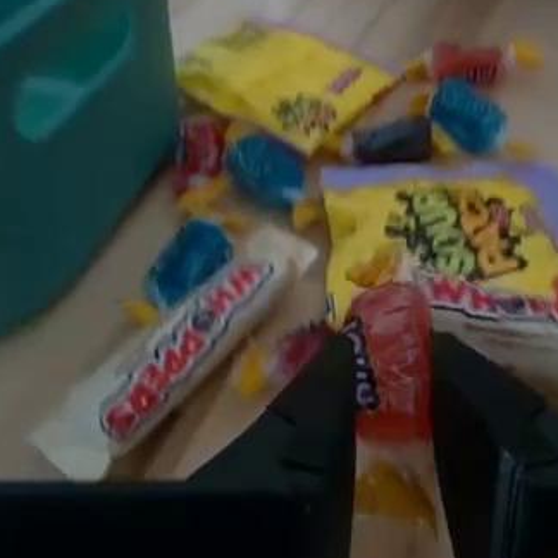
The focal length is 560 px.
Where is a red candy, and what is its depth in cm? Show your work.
Location: (198, 157)
Edges: (175, 154), (222, 157)
Span in the image = sqrt((222 - 175)^2 + (157 - 154)^2) = 47 px
Physical span: about 1.7 cm
Distance from the camera = focal length * physical span / span in the image = 560 * 1.7 / 47 = 20.3 cm
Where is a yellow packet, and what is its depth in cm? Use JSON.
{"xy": [283, 81], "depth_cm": 21.7}
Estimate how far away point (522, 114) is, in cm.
21.3
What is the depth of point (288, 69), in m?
0.223
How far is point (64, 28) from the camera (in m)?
0.125
